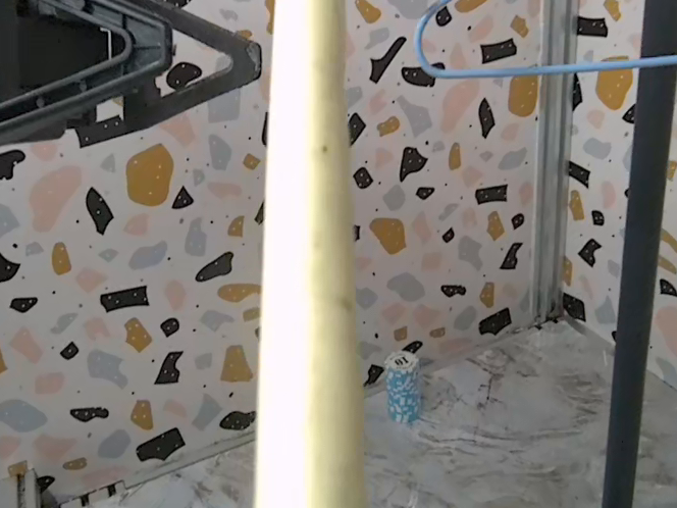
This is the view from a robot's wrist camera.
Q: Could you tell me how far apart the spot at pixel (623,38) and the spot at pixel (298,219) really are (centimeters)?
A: ~83.5 centimeters
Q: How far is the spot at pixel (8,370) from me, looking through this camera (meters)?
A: Looks like 0.746 meters.
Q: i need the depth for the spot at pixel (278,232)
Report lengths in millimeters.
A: Maybe 81 millimeters.
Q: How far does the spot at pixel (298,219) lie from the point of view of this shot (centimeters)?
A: Looks like 8.0 centimeters.
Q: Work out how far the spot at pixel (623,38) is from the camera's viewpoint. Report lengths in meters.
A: Looks like 0.804 meters.
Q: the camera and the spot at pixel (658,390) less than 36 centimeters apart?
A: no
